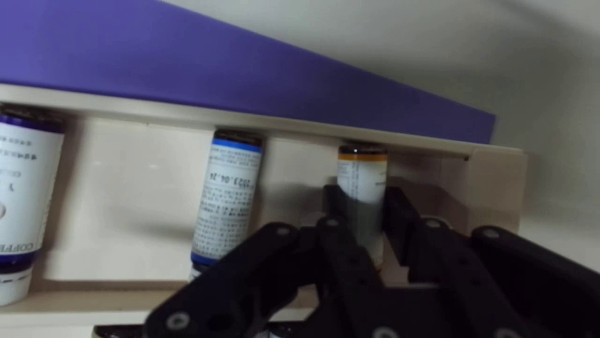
1. Point to an orange-banded bottle, then give the depth in inches. Return JSON.
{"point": [362, 172], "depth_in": 6.4}
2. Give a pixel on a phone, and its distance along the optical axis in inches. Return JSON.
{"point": null, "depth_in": null}
3. The blue-banded bottle at <227, 192> is how far from pixel <559, 201> in inches? Return JSON.
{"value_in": 8.9}
4. If I'm looking through this camera, how far away is pixel <130, 239> in inches? Return JSON.
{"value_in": 6.5}
